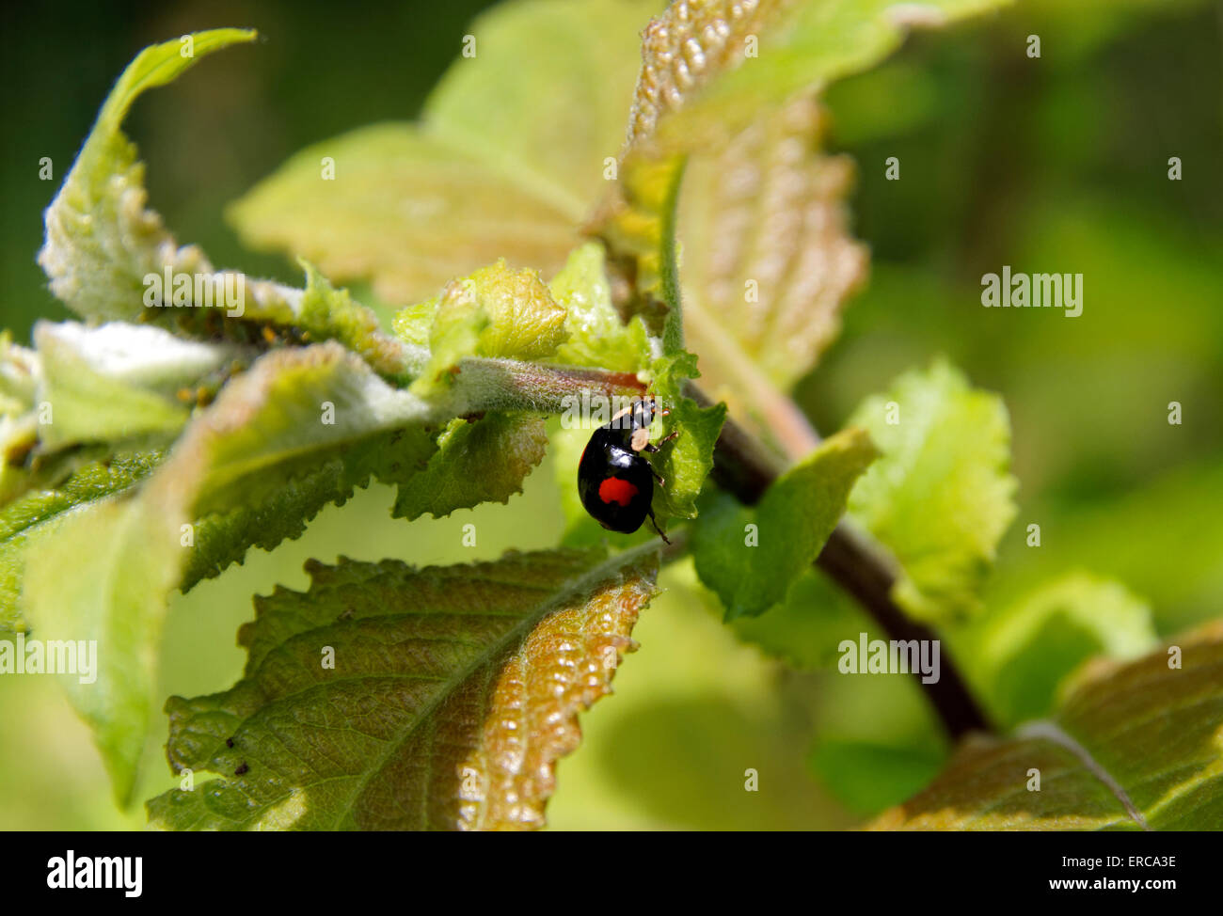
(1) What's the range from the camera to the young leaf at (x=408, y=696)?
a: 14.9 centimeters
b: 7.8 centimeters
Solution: b: 7.8 centimeters
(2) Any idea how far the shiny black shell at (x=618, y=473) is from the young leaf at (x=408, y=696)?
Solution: 1.4 centimeters
